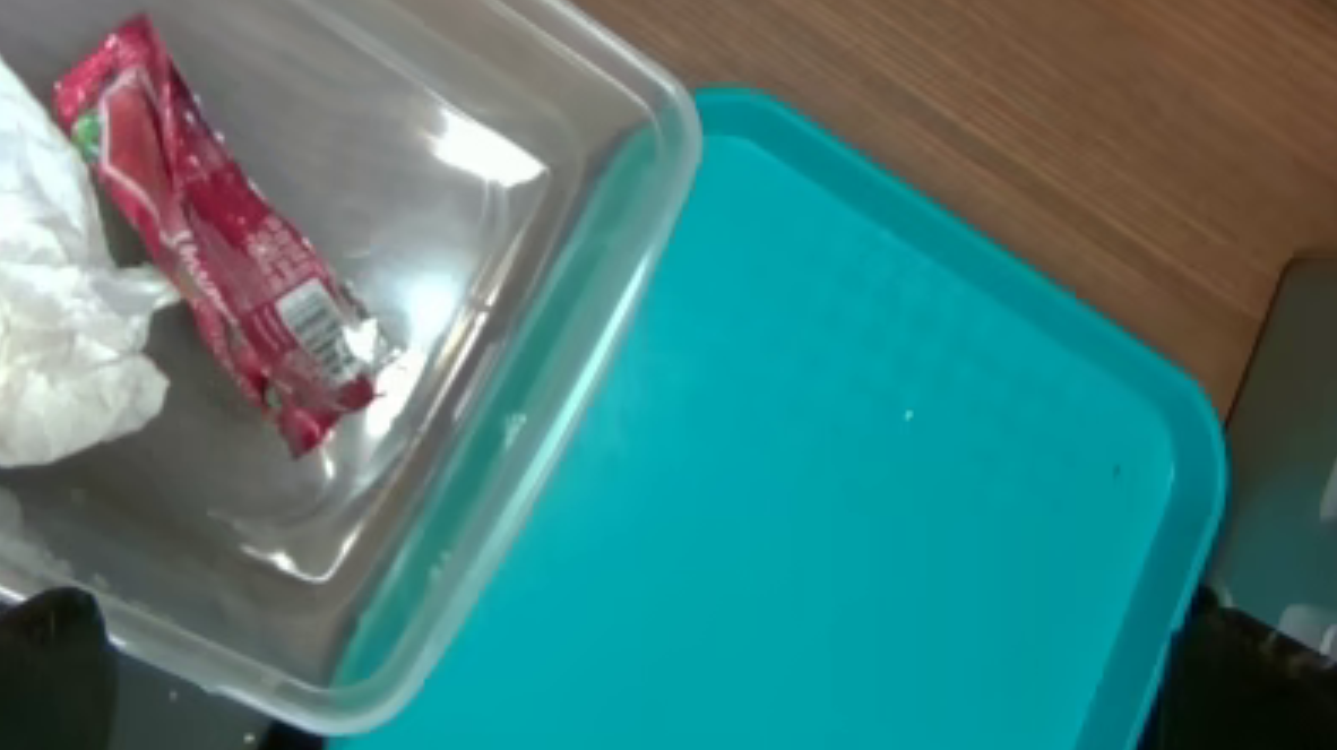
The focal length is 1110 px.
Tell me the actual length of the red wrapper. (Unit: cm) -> 12.8 centimeters or so.
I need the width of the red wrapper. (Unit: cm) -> I'd say 3.3 centimeters.
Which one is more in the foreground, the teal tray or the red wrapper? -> The red wrapper is nearer the lens.
